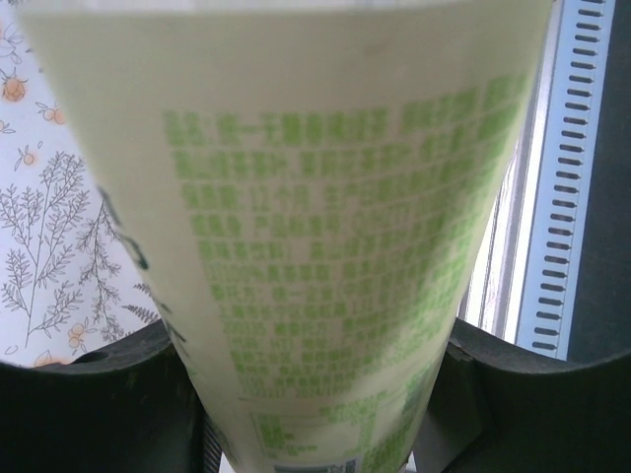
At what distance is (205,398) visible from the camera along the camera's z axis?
0.08 meters

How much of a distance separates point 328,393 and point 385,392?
12 millimetres

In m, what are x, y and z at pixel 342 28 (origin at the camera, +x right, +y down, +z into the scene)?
(0.003, -0.021, 0.039)

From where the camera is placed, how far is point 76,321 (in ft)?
0.98

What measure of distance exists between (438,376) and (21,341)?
1.106 feet

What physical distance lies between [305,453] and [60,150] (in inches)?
12.73

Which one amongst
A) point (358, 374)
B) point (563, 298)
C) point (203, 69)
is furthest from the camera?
point (563, 298)

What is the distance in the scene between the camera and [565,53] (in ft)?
0.99

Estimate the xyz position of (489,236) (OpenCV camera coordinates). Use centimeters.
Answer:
(13.9, -0.1, 30.0)

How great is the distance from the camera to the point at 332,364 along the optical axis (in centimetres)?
6.3

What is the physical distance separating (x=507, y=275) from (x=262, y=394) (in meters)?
0.28

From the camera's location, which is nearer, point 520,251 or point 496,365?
point 496,365

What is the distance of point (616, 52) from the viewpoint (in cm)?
30.3

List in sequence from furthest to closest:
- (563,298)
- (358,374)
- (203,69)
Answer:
1. (563,298)
2. (358,374)
3. (203,69)

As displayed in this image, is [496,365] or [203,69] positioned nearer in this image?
[203,69]

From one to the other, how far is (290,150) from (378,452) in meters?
0.07

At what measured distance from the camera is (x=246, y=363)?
0.212 feet

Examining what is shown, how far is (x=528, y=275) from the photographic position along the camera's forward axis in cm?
29.7

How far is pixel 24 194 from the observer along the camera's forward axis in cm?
30.4

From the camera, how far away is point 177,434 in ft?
0.27

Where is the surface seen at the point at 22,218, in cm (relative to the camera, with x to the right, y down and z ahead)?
(-23.0, -1.5, 30.3)

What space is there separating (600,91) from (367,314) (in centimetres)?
35.1

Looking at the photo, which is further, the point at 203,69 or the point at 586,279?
the point at 586,279
